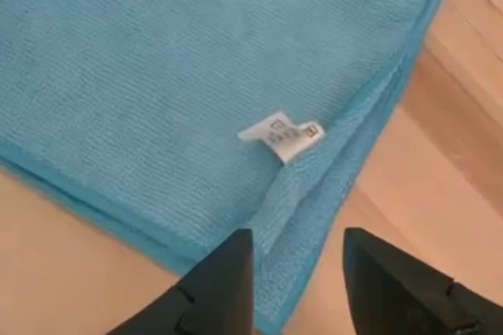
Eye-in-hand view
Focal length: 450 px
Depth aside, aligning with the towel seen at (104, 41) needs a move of 7.3 cm to the left and 4.0 cm up.
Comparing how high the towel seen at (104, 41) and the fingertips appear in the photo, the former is higher.
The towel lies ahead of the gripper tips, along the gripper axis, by 9.2 cm.
